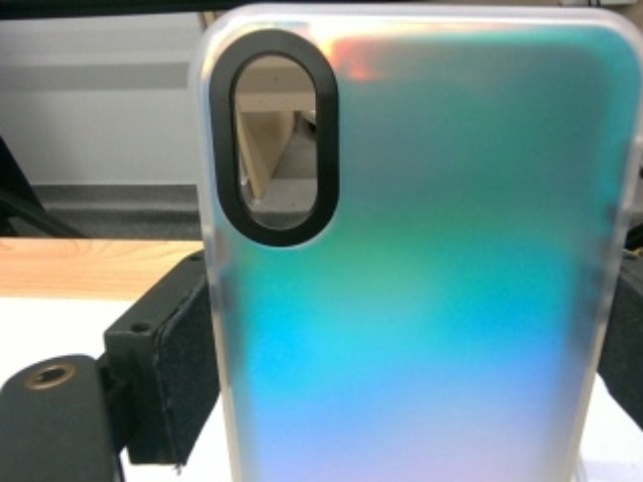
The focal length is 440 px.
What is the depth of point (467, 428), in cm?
8.3
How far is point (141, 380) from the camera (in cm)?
6.2
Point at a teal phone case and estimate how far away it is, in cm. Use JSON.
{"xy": [426, 272], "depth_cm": 7.2}
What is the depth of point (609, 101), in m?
0.06
